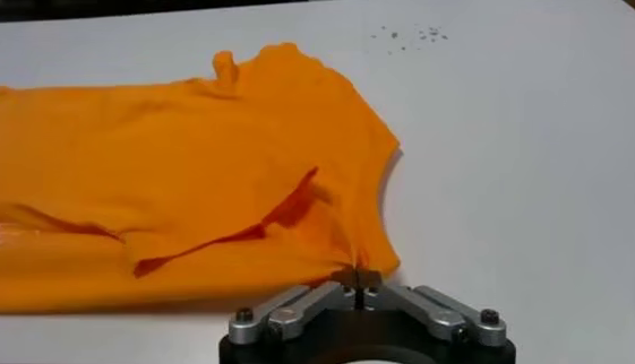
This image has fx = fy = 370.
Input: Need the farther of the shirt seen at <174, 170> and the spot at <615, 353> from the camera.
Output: shirt seen at <174, 170>
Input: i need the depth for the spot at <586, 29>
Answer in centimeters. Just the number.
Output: 47.2
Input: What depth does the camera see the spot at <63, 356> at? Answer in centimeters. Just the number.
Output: 25.8
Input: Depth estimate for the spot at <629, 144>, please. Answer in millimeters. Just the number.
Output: 324
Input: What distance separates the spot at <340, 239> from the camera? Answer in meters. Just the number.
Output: 0.283
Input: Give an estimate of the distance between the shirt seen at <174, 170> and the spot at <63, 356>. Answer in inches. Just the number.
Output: 6.8
